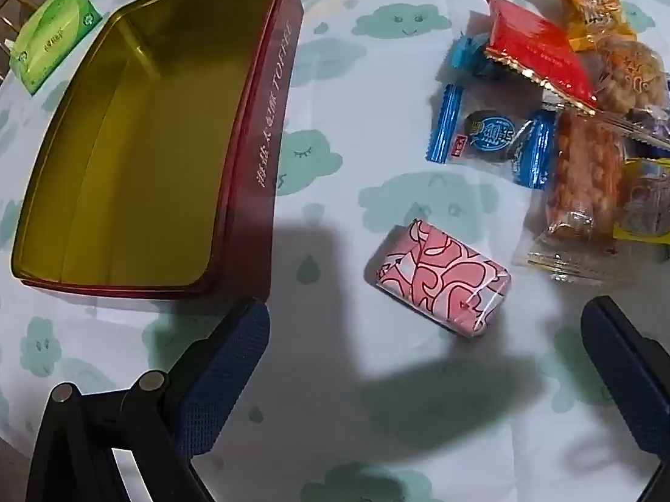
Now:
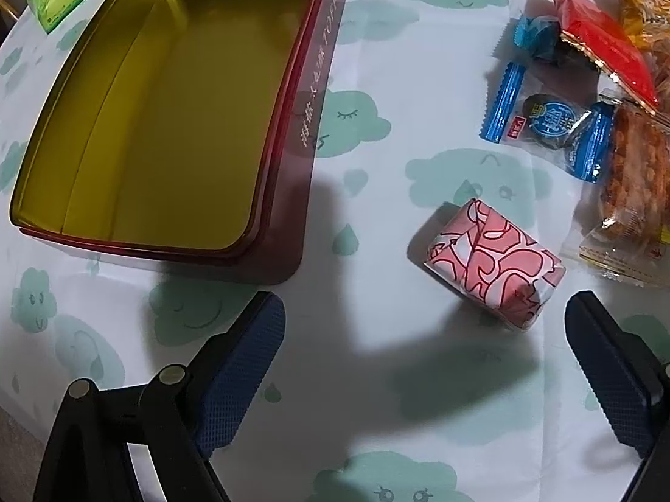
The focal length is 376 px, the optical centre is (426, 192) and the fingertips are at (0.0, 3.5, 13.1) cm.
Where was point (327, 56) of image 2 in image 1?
[280, 100]
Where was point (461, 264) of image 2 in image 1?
[406, 281]
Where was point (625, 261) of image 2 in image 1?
[579, 263]
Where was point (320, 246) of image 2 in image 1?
[286, 277]
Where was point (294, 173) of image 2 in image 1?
[255, 211]
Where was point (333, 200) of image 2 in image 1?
[294, 234]
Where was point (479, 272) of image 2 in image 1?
[423, 288]
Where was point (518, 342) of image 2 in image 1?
[474, 352]
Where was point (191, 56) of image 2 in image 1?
[164, 108]
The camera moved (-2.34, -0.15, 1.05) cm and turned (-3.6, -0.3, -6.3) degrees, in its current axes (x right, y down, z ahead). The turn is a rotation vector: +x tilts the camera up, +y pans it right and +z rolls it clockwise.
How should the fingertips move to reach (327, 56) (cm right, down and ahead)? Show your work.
Same point in image 1: (280, 100)
Lens distortion: too large to triangulate
Depth ≈ 19.1 cm
Right of the camera ≈ -5.4 cm
Down from the camera ≈ -7.4 cm
From the fingertips = (right, down, depth) - fingertips = (-5.4, -7.4, 19.1) - (0.0, 3.5, 13.1) = (-5.4, -10.9, 6.0) cm
Between the fingers? no
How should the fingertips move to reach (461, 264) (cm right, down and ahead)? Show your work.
Same point in image 1: (406, 281)
Lens distortion: small
With the camera's turn undone = (406, 281) rotated by (3.6, 0.3, 6.3) degrees = (400, 254)
Disparity in x = 400 - 461 = -61 px
Pixels from centre = 400 - 426 = -26 px
Depth = (focal length × move right - pixels from centre × move ahead) / disparity = (376 × (-2.34) - (-26) × 1.05) / (-61) = (-879.84 - (-27.3)) / (-61) = -852.54 / (-61) = 14.0 cm
Right of the camera = (x - centre x) × depth / focal length = (461 - 426) × 14.0 / 376 = 1.3 cm
Down from the camera = (y - centre y) × depth / focal length = (264 - 192) × 14.0 / 376 = 2.7 cm
From the fingertips = (right, down, depth) - fingertips = (1.3, 2.7, 14.0) - (0.0, 3.5, 13.1) = (1.3, -0.8, 0.9) cm
Between the fingers? maybe
